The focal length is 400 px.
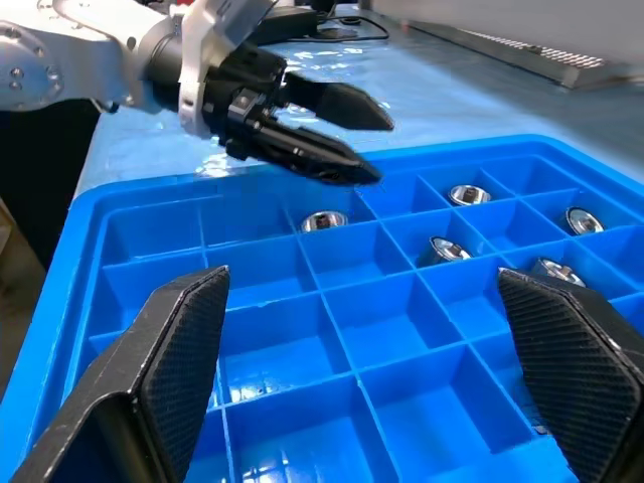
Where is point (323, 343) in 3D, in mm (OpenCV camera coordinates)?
(2, 53, 215)

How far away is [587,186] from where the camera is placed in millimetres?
288

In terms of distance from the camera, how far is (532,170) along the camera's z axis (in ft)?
1.053

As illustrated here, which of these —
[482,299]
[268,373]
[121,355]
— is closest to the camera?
[121,355]

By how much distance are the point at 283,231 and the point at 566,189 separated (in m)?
0.209

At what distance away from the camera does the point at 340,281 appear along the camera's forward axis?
9.81 inches

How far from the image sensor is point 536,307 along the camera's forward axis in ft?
0.284

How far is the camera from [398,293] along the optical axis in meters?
0.225

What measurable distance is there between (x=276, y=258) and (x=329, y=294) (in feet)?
0.165

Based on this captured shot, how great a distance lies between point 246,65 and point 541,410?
223 millimetres

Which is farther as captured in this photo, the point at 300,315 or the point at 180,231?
the point at 180,231

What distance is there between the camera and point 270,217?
279mm

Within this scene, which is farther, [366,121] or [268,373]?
[366,121]

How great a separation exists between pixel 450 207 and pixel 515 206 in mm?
52

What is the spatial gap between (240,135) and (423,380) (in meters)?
0.163

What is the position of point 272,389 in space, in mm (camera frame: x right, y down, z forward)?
(-23, 71, 195)

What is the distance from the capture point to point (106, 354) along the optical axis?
6.4 centimetres

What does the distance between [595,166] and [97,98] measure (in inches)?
13.54

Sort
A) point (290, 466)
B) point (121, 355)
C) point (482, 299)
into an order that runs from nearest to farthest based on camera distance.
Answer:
point (121, 355)
point (290, 466)
point (482, 299)

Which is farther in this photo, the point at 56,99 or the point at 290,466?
the point at 56,99

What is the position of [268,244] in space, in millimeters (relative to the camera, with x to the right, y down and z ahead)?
(-31, -1, 237)

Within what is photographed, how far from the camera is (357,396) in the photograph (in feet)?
0.546

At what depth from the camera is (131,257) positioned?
0.258 meters
